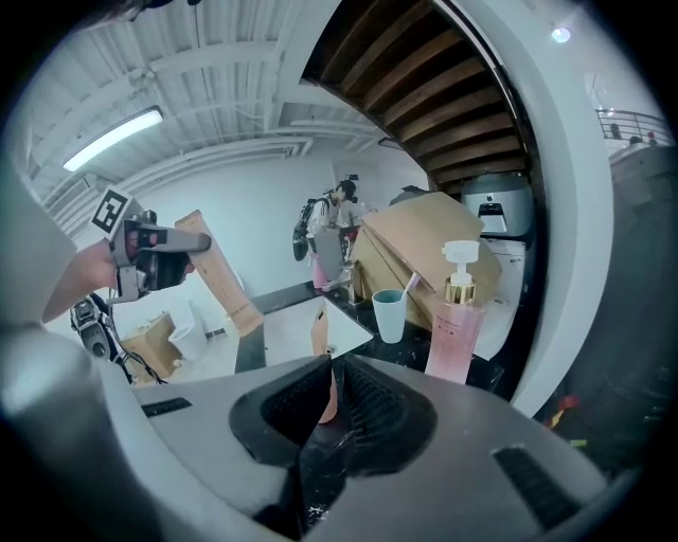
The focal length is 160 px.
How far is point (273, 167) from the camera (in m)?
2.180
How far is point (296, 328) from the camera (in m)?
0.575
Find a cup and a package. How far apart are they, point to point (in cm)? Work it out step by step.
Cup: at (390, 315), depth: about 35.3 cm
Package: at (222, 286), depth: about 21.1 cm
Gap in the image plane: about 30.4 cm
Depth gap = 35.3 - 21.1 = 14.2 cm
Distance = sqrt(gap in the image plane^2 + depth gap^2) = sqrt(30.4^2 + 14.2^2) = 33.6 cm
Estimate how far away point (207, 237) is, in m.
0.195
